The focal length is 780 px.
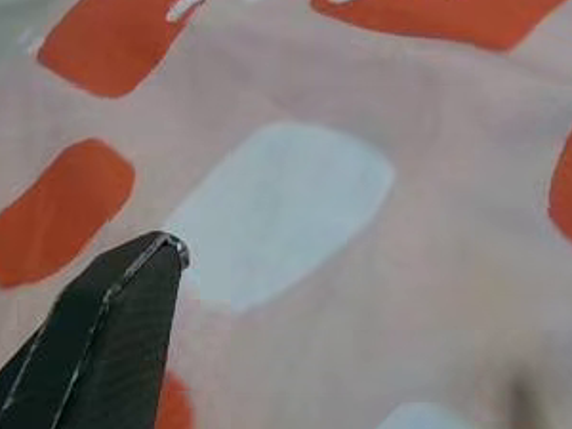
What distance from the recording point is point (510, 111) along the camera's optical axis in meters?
0.177

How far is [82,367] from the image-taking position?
80 millimetres

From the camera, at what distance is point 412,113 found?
185 mm

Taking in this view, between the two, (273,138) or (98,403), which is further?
(273,138)

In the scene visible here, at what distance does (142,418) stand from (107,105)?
0.518 feet

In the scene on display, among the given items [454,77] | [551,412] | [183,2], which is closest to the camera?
[551,412]

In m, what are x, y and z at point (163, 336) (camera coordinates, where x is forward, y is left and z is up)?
(0.105, 0.016, -0.016)

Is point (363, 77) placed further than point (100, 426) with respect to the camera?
Yes

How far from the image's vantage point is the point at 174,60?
0.238 meters

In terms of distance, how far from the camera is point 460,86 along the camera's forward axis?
186 millimetres

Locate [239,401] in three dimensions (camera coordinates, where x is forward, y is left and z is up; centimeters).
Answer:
(15.7, 0.9, -3.7)

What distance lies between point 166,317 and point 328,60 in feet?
0.382

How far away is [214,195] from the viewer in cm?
19.2

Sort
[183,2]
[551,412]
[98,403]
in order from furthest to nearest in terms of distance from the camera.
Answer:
[183,2]
[551,412]
[98,403]

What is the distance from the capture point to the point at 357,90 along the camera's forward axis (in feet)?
0.644

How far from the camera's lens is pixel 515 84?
182mm

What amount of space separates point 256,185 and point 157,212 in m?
0.026

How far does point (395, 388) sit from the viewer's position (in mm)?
149

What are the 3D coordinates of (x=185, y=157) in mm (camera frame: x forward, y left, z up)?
(205, 25, 15)

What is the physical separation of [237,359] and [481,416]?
0.051 m

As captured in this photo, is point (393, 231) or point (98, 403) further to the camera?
point (393, 231)

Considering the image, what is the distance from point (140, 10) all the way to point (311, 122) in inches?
4.09

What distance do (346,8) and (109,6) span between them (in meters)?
0.101
